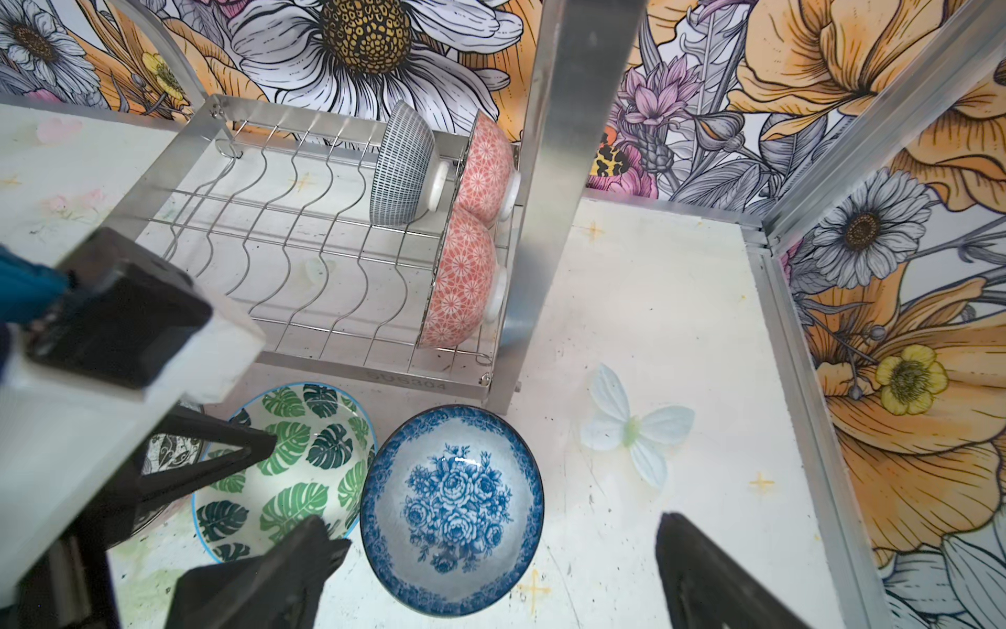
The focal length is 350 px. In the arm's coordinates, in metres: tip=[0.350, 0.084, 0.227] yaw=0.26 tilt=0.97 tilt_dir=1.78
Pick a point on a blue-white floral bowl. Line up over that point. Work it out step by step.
Blue-white floral bowl: at (452, 514)
Spot straight below the gripper: (474, 537)
Gap right in the picture ≈ -0.016 m
Gap up in the picture ≈ 0.014 m
Picture right, in the arm's axes = (cos(yaw), sin(yaw)) = (cos(0.26), sin(0.26)) = (0.966, 0.257)
Picture up, in the arm's axes = (-sin(yaw), cos(yaw)) = (-0.257, 0.966)
Move = gap right × picture right + gap up × picture up = -0.016 × (0.966, 0.257) + 0.014 × (-0.257, 0.966) = (-0.019, 0.009) m
Target = tip + move = (0.350, 0.084) + (-0.019, 0.009) = (0.331, 0.093) m
Length of the move = √((-0.019)² + 0.009²) = 0.021 m
Lined up to begin with (within 0.02 m)? 0.021 ≥ 0.02, so no
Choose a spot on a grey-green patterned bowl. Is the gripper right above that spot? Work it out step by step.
Grey-green patterned bowl: at (309, 481)
Spot straight below the gripper: (474, 537)
Gap right in the picture ≈ -0.135 m
Gap up in the picture ≈ 0.039 m
Picture right, in the arm's axes = (cos(yaw), sin(yaw)) = (cos(0.26), sin(0.26)) = (0.966, 0.257)
Picture up, in the arm's axes = (-sin(yaw), cos(yaw)) = (-0.257, 0.966)
Move = gap right × picture right + gap up × picture up = -0.135 × (0.966, 0.257) + 0.039 × (-0.257, 0.966) = (-0.140, 0.003) m
Target = tip + move = (0.350, 0.084) + (-0.140, 0.003) = (0.210, 0.087) m
Length of the move = √((-0.140)² + 0.003²) = 0.140 m
Lined up (within 0.02 m)? 0.140 ≥ 0.02, so no
